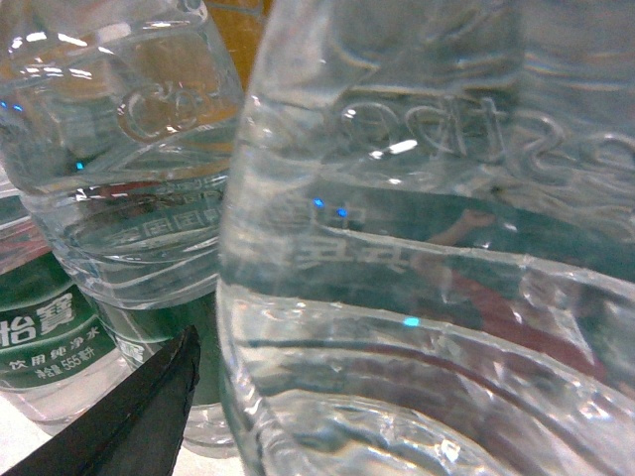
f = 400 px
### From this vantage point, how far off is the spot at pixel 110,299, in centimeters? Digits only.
10

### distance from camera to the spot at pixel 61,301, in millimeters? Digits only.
127

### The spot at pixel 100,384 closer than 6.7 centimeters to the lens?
no

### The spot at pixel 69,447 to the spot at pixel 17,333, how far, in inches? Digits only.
3

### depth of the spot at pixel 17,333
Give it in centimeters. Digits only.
12

